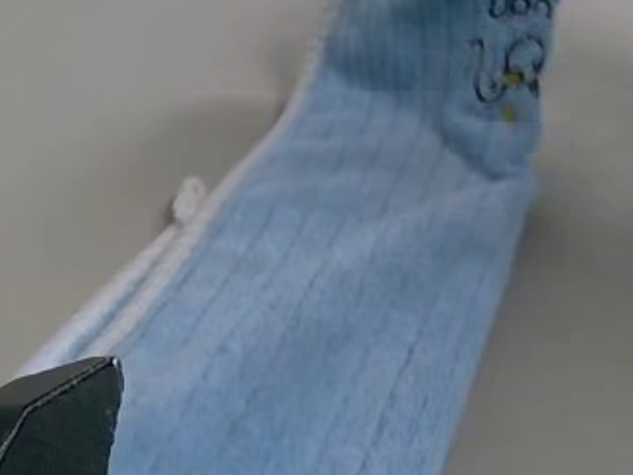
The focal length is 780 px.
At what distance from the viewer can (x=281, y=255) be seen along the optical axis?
241 millimetres

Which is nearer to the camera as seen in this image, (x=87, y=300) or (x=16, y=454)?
(x=16, y=454)

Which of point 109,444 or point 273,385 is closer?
point 109,444

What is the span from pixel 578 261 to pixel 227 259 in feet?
0.40

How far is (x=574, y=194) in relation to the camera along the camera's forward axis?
305mm

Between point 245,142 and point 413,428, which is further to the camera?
point 245,142

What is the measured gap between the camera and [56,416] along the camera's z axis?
0.260 feet

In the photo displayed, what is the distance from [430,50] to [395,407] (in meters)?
0.17

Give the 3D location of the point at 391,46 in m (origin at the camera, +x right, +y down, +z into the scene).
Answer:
(0.030, -0.076, 0.321)

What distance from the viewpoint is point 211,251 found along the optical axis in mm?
240

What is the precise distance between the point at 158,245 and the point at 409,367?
8.9 centimetres

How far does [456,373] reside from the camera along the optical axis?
21.3 centimetres

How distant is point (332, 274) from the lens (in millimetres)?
233

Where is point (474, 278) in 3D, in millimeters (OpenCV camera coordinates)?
(50, 14, 248)

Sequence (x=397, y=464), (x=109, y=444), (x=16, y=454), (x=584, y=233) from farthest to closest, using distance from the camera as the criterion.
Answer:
(x=584, y=233) → (x=397, y=464) → (x=109, y=444) → (x=16, y=454)

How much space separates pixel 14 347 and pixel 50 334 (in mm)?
10

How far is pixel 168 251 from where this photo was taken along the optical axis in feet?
0.80

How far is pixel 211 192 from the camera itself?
271 millimetres

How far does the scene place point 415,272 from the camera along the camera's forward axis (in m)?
0.24

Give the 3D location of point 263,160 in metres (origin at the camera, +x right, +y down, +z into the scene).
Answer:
(-0.019, -0.027, 0.286)

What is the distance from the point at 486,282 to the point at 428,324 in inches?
1.26

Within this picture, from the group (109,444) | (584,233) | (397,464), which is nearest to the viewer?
(109,444)
